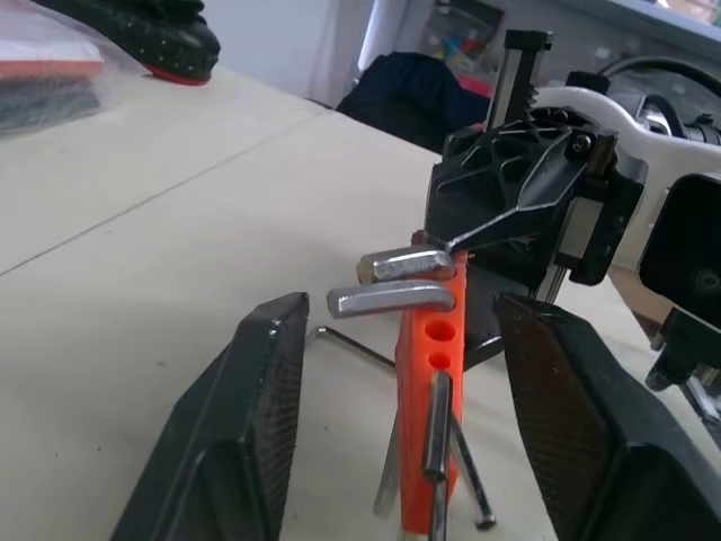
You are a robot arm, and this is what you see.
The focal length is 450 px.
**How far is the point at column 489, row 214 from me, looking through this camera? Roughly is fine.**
Approximately 9 cm.

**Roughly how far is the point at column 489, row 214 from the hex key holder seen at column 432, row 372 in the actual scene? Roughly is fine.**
Approximately 3 cm.

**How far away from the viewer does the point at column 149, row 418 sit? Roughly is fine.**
Approximately 16 cm.

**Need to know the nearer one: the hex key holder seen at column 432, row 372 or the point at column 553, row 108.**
The hex key holder seen at column 432, row 372.

